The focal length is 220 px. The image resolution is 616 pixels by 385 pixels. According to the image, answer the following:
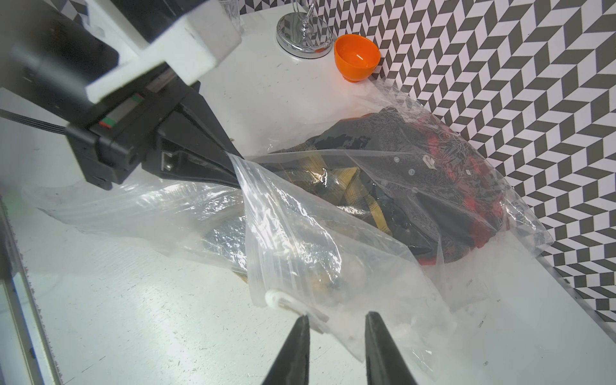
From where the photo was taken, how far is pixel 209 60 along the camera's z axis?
0.108 m

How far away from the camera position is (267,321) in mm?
317

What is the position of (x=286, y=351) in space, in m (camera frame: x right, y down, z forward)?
(-0.010, 0.048, 0.072)

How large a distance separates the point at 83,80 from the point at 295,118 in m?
0.377

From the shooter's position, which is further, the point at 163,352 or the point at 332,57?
the point at 332,57

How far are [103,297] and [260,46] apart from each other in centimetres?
57.1

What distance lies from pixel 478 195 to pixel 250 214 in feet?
1.472

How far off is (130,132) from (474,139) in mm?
545

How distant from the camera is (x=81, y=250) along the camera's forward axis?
31.0 cm

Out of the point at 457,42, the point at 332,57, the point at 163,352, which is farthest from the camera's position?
the point at 332,57

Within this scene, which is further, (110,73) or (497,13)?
(497,13)

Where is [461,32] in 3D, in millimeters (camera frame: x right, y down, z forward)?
(252, -272, 378)

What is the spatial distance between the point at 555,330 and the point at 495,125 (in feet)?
1.228

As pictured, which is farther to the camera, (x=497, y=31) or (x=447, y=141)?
(x=447, y=141)

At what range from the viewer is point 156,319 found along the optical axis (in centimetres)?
29.4

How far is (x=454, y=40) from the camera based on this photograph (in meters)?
0.391

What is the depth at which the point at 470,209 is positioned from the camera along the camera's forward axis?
409 millimetres

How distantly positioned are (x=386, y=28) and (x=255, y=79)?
0.315 meters

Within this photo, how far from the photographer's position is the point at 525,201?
1.403 feet

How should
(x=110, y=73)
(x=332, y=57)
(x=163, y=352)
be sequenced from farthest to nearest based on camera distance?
(x=332, y=57)
(x=163, y=352)
(x=110, y=73)

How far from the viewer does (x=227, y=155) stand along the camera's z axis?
0.171 m

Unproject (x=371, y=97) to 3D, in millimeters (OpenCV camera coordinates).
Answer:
(135, -234, 537)

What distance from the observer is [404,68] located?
19.38 inches
